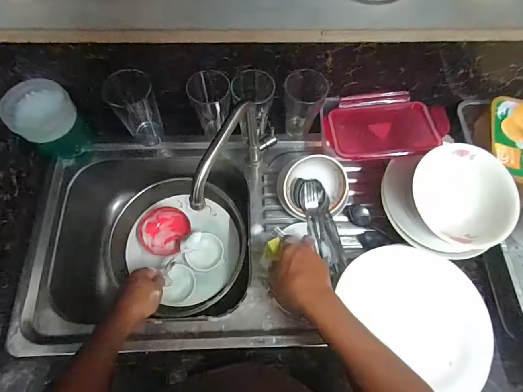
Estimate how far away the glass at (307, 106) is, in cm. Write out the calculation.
Endpoints: (302, 69), (302, 136)
True size ≈ 13.9 cm
Apparent size = 136 − 69 = 67 px
Focal length ≈ 310 px
Depth = focal length × true size / apparent size = 310 × 13.9 / 67 = 64.3 cm
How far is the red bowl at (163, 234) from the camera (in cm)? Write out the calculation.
Endpoints: (136, 231), (191, 231)
True size ≈ 12.5 cm
Apparent size = 191 − 136 = 55 px
Depth = focal length × true size / apparent size = 310 × 12.5 / 55 = 70.5 cm
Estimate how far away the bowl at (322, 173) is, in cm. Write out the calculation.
Endpoints: (276, 187), (349, 187)
True size ≈ 14.7 cm
Apparent size = 349 − 276 = 73 px
Depth = focal length × true size / apparent size = 310 × 14.7 / 73 = 62.4 cm
